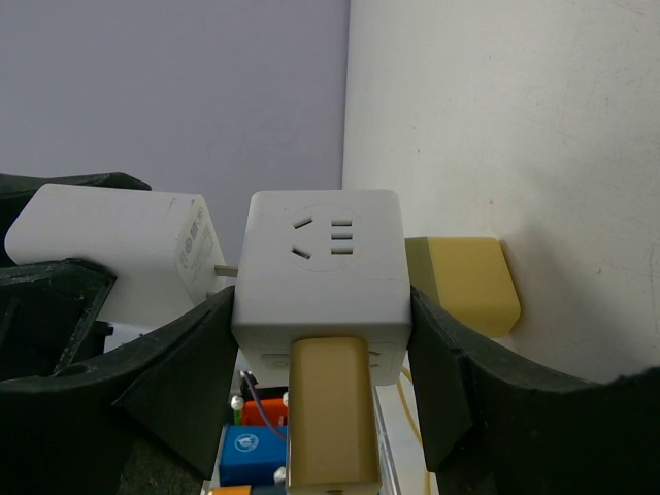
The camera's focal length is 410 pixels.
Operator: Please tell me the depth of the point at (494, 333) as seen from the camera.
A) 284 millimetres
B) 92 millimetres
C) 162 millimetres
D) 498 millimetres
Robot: C) 162 millimetres
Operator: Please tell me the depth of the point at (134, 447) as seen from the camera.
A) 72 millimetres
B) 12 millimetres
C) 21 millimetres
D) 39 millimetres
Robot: A) 72 millimetres
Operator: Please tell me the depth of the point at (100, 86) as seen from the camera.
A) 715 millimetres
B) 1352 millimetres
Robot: A) 715 millimetres
